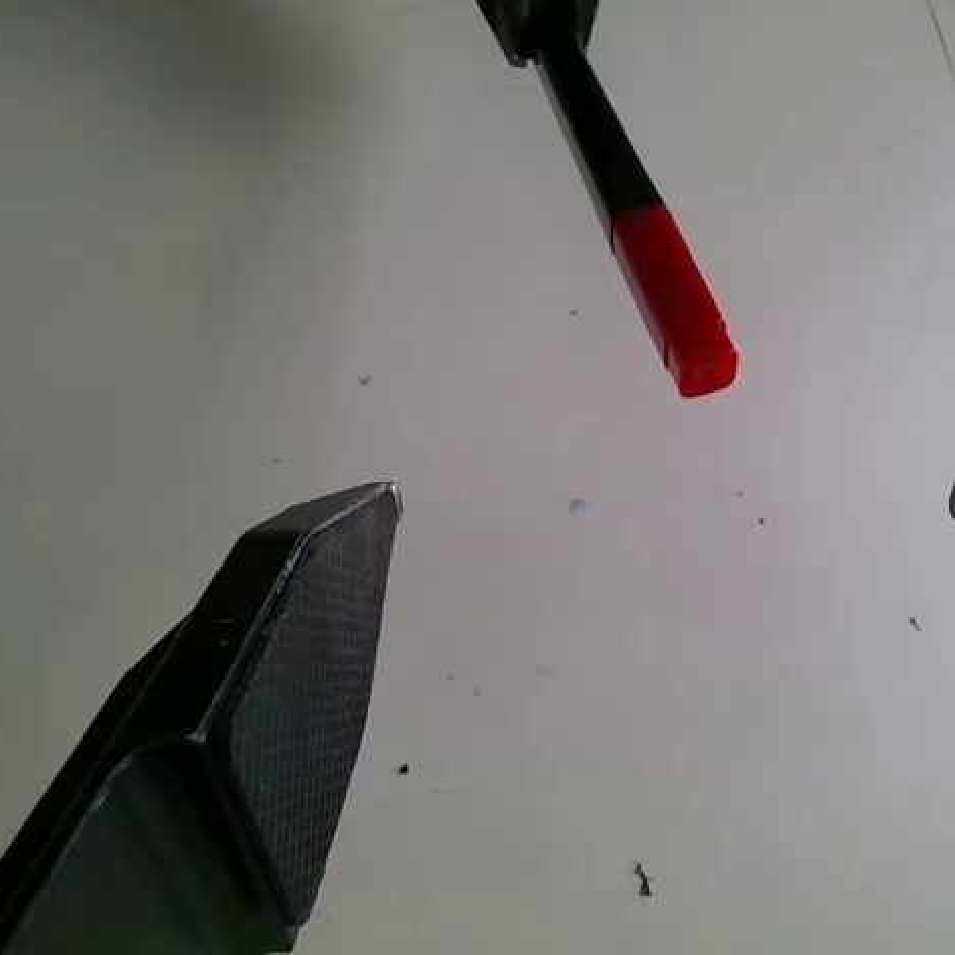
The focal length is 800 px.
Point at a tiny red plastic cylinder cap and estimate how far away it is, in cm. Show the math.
Pixel: (674, 298)
Opposite edges: (643, 315), (708, 285)
Size in the image = √((708 − 643)² + (315 − 285)²) = 72 px
Actual size ≈ 1.1 cm
Depth = focal length × actual size / size in the image = 800 × 1.1 / 72 = 12.2 cm
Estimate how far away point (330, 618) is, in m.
0.078
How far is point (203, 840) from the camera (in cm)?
6.2
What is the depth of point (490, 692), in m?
0.157
